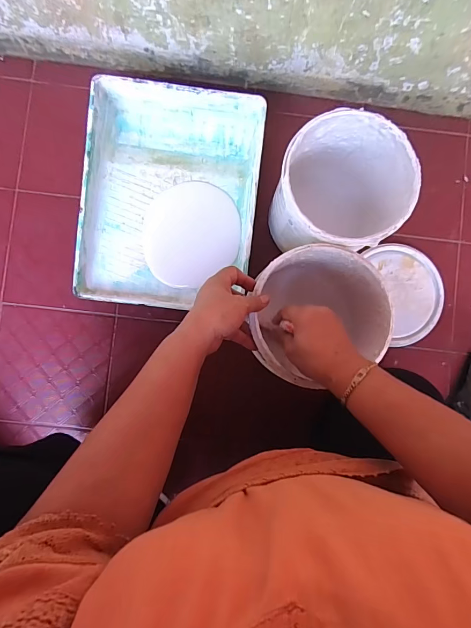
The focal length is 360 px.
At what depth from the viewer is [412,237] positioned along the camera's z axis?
2.156 feet

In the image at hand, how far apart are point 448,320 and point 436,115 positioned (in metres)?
0.38

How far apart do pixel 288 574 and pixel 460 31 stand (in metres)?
0.68

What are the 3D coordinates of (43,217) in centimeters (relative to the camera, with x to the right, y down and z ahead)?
(-34.2, -17.2, 64.3)

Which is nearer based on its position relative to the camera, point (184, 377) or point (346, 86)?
point (184, 377)

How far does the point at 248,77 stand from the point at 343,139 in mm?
229

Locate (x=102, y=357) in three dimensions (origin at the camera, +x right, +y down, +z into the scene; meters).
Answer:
(-0.236, 0.077, 0.638)

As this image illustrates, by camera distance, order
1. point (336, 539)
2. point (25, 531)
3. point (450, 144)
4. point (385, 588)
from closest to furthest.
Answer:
point (385, 588) → point (336, 539) → point (25, 531) → point (450, 144)

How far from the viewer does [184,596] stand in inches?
6.95

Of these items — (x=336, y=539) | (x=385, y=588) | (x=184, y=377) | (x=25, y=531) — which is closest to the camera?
(x=385, y=588)

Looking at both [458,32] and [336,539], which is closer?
[336,539]

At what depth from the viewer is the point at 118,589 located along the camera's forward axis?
188 millimetres

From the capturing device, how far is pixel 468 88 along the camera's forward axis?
0.60 m

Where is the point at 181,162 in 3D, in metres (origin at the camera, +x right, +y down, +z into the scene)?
(-0.096, -0.267, 0.636)

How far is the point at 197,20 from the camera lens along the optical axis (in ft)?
1.76

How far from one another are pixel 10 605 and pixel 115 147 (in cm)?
63.6

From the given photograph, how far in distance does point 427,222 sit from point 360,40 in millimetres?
315

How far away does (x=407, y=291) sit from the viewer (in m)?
0.64

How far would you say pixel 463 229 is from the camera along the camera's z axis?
65.8cm

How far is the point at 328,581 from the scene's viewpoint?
185 millimetres

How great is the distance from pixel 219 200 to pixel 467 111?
1.556 feet

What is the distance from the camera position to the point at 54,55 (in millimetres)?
635

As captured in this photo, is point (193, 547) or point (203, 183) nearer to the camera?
point (193, 547)
